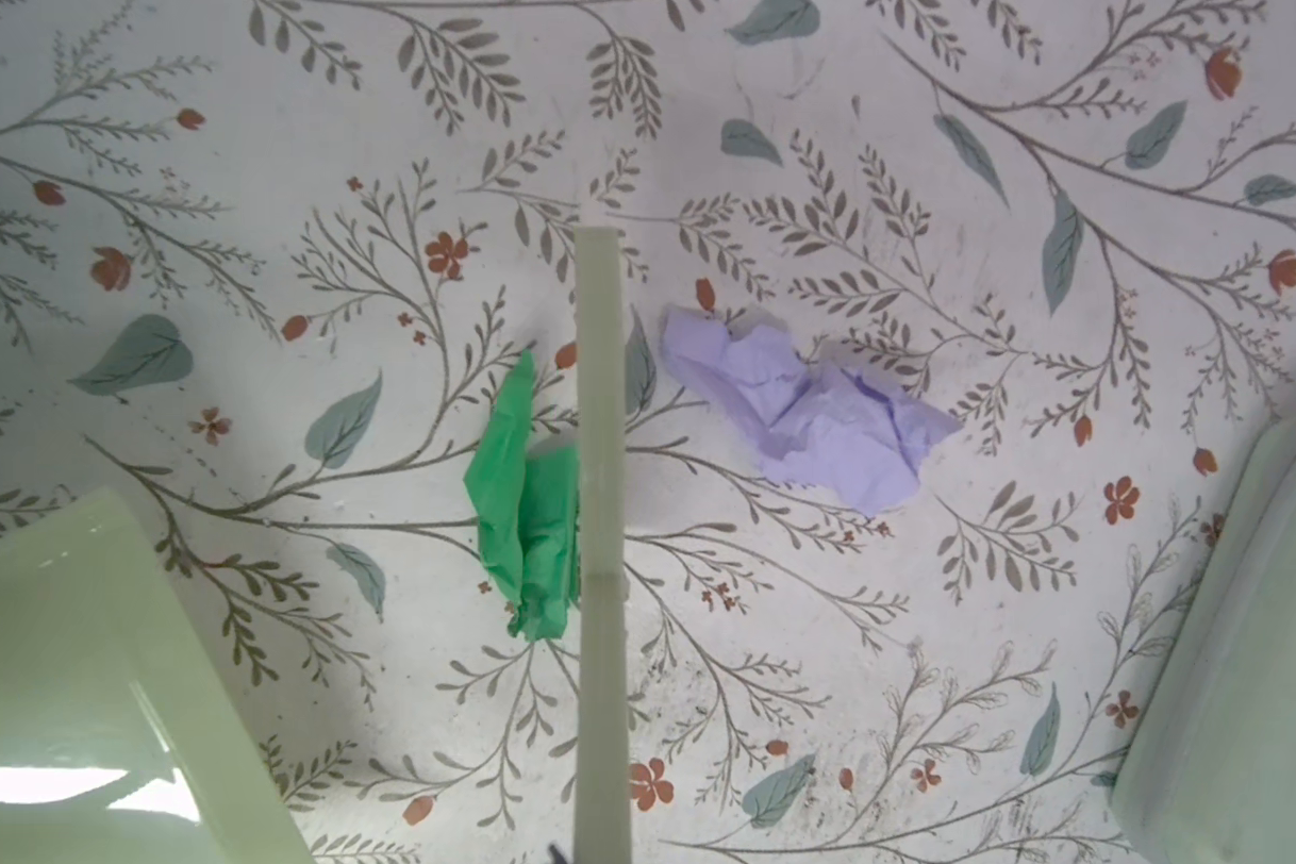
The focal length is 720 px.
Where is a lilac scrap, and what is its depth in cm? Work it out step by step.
Pixel: (840, 432)
Opposite edges: (662, 346), (918, 476)
Size in the image = sqrt((918 - 662)^2 + (476 - 346)^2) = 287 px
Actual size ≈ 9.4 cm
Depth = focal length * actual size / size in the image = 720 * 9.4 / 287 = 23.6 cm
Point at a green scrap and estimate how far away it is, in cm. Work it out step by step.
Pixel: (520, 489)
Opposite edges: (518, 364), (525, 636)
Size in the image = sqrt((525 - 518)^2 + (636 - 364)^2) = 272 px
Actual size ≈ 8.4 cm
Depth = focal length * actual size / size in the image = 720 * 8.4 / 272 = 22.2 cm
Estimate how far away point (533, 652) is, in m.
0.24
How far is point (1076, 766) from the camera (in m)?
0.28
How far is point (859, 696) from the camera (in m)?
0.27
